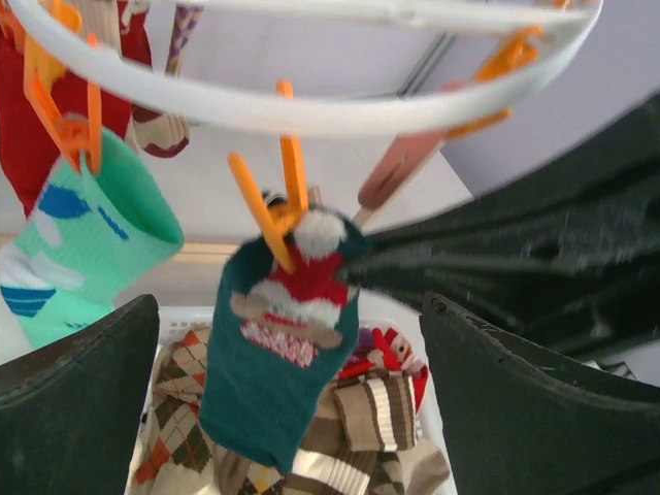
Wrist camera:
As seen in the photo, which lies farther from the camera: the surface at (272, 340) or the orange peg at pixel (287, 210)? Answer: Between the surface at (272, 340) and the orange peg at pixel (287, 210), the greater distance from the camera belongs to the surface at (272, 340).
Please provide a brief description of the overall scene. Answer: A dark gripper reaches towards several fabric items that hang from orange and pinkish clips on a curved white frame. Beneath them is a pale container holding more patterned fabric items, and the background is a plain, light-coloured wall.
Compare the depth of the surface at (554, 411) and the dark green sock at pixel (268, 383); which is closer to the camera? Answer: Depth-wise, of the surface at (554, 411) and the dark green sock at pixel (268, 383), the nearer is the surface at (554, 411).
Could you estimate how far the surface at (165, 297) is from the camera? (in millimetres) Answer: Seen from the camera, the surface at (165, 297) lies at a depth of 569 millimetres.
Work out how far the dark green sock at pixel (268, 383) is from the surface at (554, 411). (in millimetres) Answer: The surface at (554, 411) lies at a distance from the dark green sock at pixel (268, 383) of about 185 millimetres.
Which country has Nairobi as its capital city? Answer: Nairobi is the capital city of Kenya.
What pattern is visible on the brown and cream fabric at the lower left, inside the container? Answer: A diamond-shaped argyle pattern
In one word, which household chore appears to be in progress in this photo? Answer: Laundry
